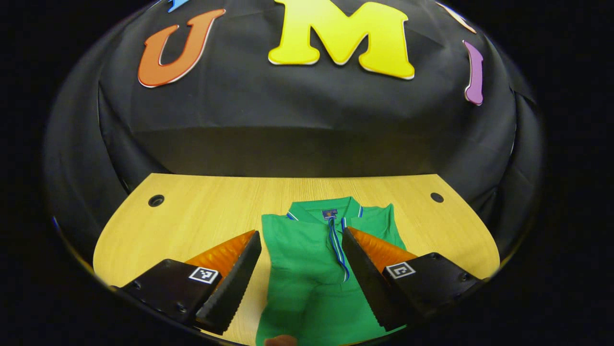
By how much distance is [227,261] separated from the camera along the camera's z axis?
0.252 ft

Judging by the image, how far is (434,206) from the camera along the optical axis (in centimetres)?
32.1

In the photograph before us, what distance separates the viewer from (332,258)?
0.233m

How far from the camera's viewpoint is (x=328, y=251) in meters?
0.246

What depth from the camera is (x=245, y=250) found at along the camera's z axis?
0.315 feet

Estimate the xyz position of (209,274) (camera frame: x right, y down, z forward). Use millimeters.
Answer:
(-52, 62, 54)

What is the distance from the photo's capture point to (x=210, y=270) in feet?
0.195

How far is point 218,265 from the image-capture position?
6.9cm

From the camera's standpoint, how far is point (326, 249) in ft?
0.820

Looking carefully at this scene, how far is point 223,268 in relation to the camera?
6.7cm
